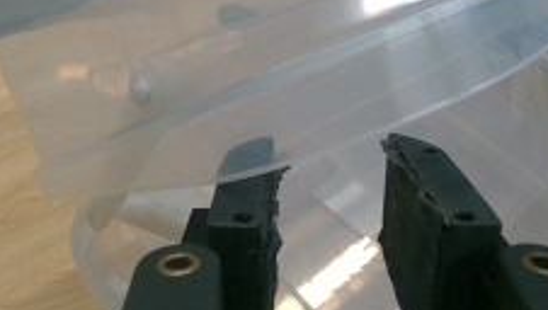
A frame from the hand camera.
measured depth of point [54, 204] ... 32.9 cm.
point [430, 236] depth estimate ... 7.9 cm.
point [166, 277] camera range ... 6.9 cm.
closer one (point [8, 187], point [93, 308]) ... Point [93, 308].
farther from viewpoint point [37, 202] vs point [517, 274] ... Point [37, 202].
